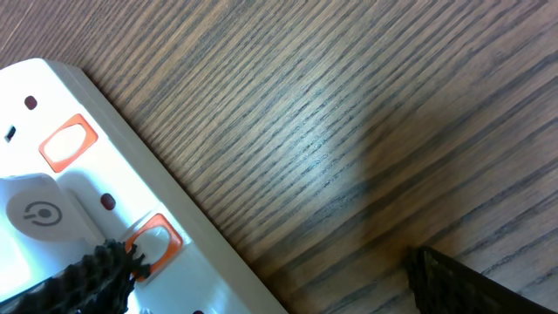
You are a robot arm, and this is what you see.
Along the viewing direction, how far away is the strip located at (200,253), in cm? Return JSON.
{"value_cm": 10.3}

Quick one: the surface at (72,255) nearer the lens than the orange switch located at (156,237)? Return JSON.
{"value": true}

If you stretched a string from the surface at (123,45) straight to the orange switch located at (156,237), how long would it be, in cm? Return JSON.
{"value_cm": 9.2}

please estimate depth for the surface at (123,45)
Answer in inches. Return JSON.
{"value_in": 5.3}

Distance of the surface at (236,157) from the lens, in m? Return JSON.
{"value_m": 0.119}

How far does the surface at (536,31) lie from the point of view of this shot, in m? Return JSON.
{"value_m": 0.089}

